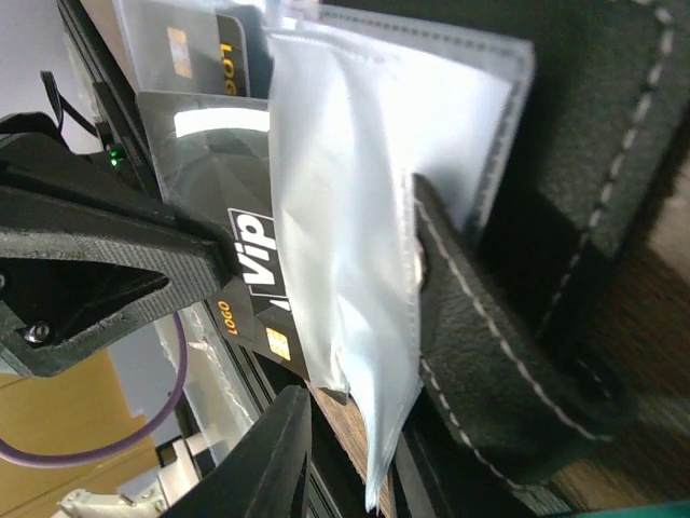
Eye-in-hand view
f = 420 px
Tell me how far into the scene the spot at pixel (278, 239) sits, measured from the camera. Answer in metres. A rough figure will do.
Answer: About 0.10 metres.
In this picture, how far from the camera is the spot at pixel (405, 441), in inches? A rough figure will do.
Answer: About 3 inches.
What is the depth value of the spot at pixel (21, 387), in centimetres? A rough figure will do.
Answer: About 300 centimetres.
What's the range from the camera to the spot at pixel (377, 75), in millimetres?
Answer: About 60 millimetres.
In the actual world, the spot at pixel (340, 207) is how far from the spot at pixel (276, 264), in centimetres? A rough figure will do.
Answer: About 3 centimetres.
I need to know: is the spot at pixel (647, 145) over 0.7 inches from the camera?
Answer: Yes.
